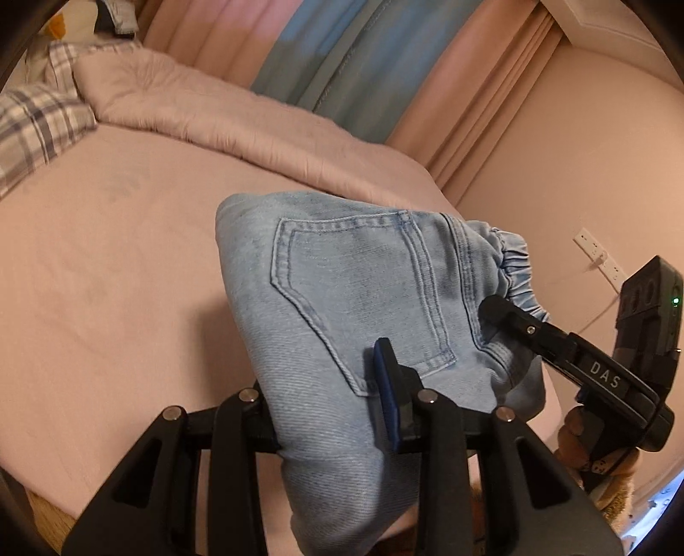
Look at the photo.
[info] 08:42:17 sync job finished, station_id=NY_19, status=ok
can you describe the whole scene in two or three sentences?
light blue denim pants are held up in front of a bed with a pink cover and plaid pillows. a second black gripper marked das comes in from the right, with a hand holding it. behind the bed there are pink and blue-grey curtains, and a power strip is on the wall to the right.
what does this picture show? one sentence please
a pair of light blue denim pants is being held up by black grippers over a bed with pink bedding.
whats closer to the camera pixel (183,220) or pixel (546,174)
Of pixel (183,220) and pixel (546,174), the lower depth value goes to pixel (183,220).
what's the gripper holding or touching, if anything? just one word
pants
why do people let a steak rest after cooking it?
resting helps the meat hold on to its juices when you cut it.
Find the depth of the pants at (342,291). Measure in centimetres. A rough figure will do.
The pants at (342,291) lies at roughly 13 cm from the camera.
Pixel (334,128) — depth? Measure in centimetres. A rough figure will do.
Pixel (334,128) sits 107 cm from the camera.
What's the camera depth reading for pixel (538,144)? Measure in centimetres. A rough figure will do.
In camera coordinates, pixel (538,144) has a depth of 101 cm.
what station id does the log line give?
it's NY_19
